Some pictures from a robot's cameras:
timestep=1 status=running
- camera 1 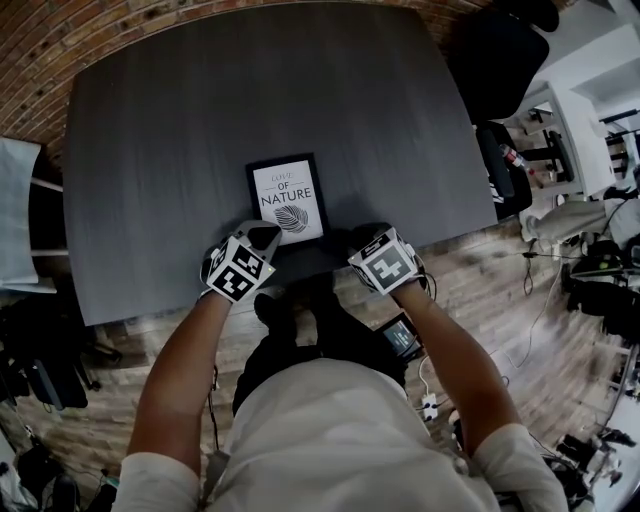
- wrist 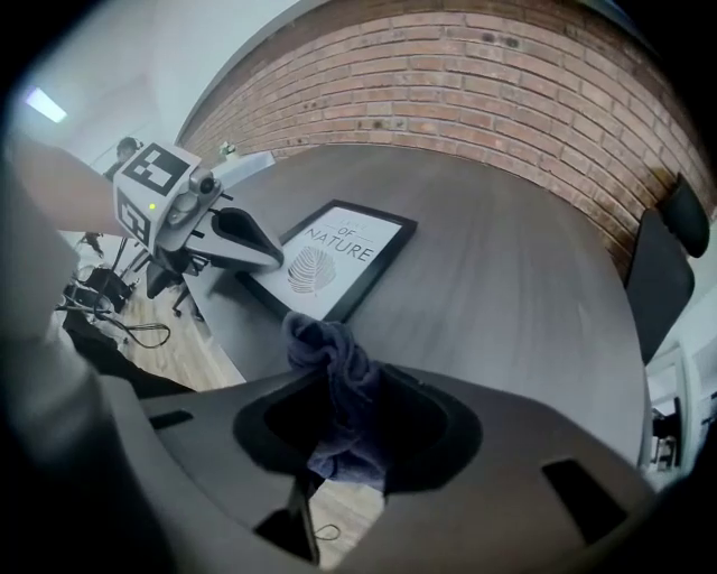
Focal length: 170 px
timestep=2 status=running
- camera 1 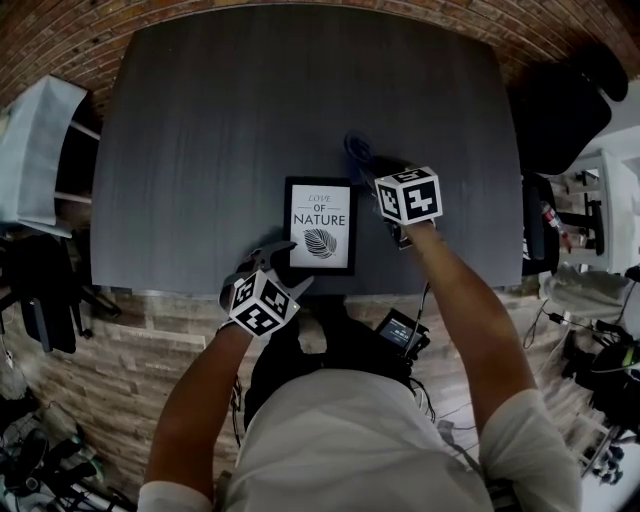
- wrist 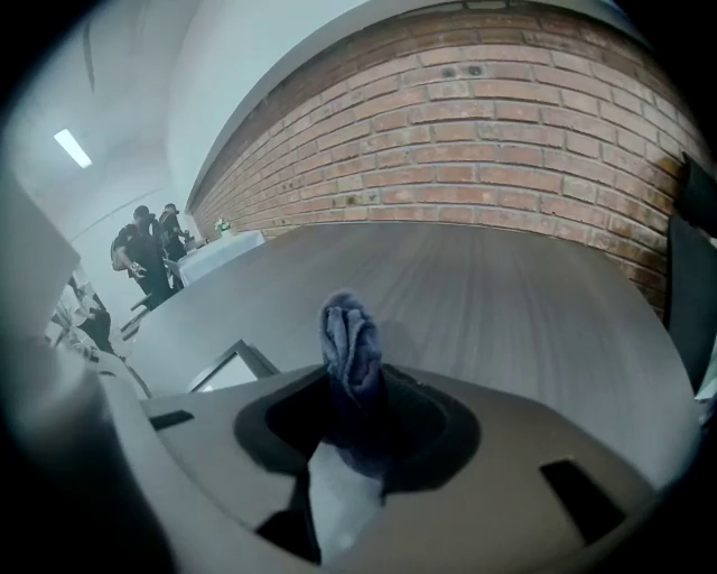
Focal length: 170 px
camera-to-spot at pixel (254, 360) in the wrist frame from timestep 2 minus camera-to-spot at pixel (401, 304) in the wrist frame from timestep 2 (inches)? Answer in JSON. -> {"estimate_in": -1.9}
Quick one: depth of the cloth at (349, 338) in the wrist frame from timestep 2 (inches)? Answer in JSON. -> {"estimate_in": 4.0}
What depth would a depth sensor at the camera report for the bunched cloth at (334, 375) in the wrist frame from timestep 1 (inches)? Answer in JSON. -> {"estimate_in": 3.4}
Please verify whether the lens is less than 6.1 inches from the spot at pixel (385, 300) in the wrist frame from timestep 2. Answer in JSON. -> {"estimate": false}
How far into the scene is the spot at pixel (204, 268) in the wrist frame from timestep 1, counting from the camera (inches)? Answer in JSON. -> {"estimate_in": 8.9}
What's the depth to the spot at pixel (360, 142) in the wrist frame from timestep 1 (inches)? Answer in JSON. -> {"estimate_in": 25.1}
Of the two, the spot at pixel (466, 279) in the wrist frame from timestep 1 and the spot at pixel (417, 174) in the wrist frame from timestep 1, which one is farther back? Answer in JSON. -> {"estimate": "spot at pixel (417, 174) in the wrist frame from timestep 1"}
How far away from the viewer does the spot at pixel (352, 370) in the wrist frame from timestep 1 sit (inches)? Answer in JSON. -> {"estimate_in": 3.6}
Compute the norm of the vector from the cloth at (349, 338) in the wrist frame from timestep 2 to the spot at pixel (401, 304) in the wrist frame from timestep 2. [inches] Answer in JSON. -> {"estimate_in": 5.2}
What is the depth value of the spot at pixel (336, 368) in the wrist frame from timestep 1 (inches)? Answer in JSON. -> {"estimate_in": 3.6}
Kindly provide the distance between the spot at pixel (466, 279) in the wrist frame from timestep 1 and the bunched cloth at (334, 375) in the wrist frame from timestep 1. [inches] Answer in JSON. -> {"estimate_in": 6.6}
